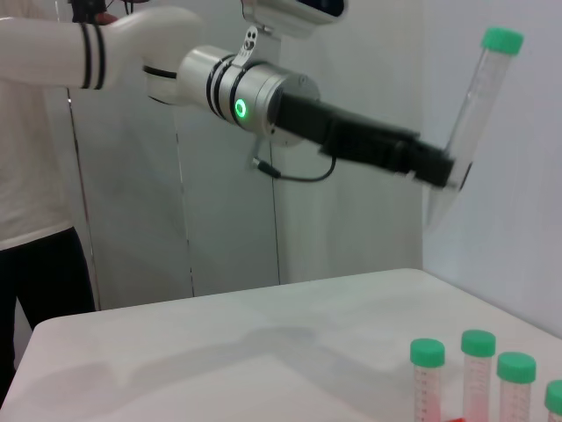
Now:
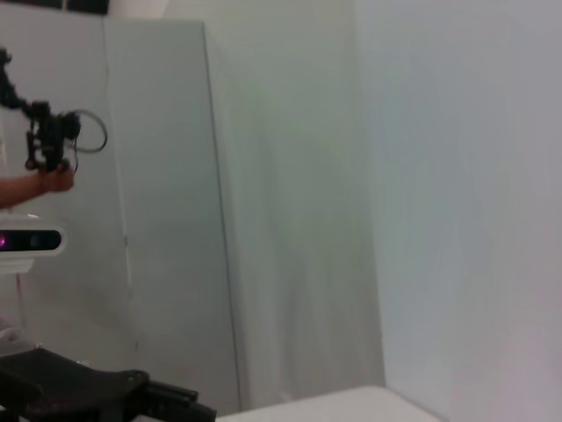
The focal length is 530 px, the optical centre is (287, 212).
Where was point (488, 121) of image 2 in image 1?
[538, 20]
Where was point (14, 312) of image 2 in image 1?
[78, 197]
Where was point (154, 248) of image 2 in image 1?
[204, 144]
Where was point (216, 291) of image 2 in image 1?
[261, 187]
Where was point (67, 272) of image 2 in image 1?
[124, 163]
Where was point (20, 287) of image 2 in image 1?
[83, 175]
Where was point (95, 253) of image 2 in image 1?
[149, 147]
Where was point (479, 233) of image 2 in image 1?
[519, 126]
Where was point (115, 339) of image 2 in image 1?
[169, 226]
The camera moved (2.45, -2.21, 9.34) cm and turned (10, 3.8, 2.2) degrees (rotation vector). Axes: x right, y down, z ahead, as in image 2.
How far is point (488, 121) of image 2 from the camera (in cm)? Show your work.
In image 1: (538, 20)
Lens distortion: small
Without the rotation = (538, 20) rotated by (-10, -3.8, -2.2) degrees = (481, 115)
Parallax in x = 481 - 488 = -7 px, too small to triangulate
Estimated depth ≈ 60.7 cm
